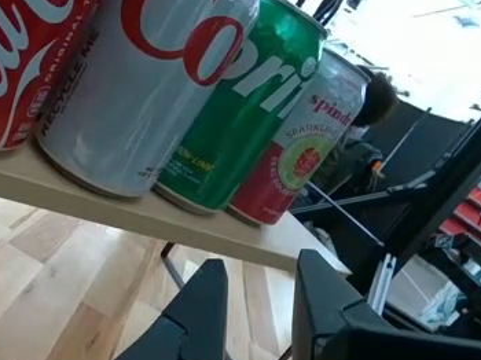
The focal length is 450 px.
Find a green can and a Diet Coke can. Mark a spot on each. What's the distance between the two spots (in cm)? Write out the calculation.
Green can: pixel (267, 77), depth ≈ 23.2 cm
Diet Coke can: pixel (175, 19), depth ≈ 18.3 cm
Gap in the image plane ≈ 4.8 cm
Depth gap = 23.2 - 18.3 = 4.9 cm
Straight-line distance = √(gap in the image plane² + depth gap²) = √(4.8² + 4.9²) = 6.9 cm
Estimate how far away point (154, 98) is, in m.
0.20
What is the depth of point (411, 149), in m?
4.17
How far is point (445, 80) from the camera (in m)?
4.45
